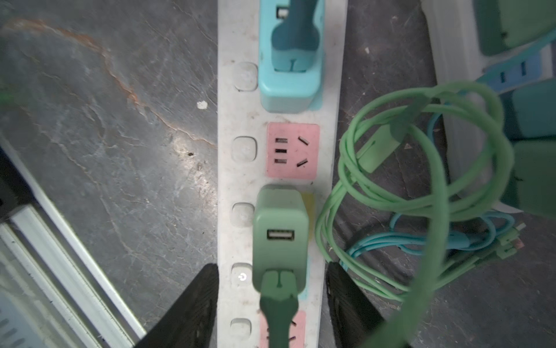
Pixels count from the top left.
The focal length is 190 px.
Along the image's horizontal axis, which side of the jaws does the free pink socket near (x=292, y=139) fall on?
A: left
B: right
B: right
Which direction, right or left, takes the gripper closer to the white power strip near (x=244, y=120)?
A: right
B: left
B: left
gripper goes 9.3 cm forward, fingertips past the white power strip?
A: No
B: Yes
B: Yes
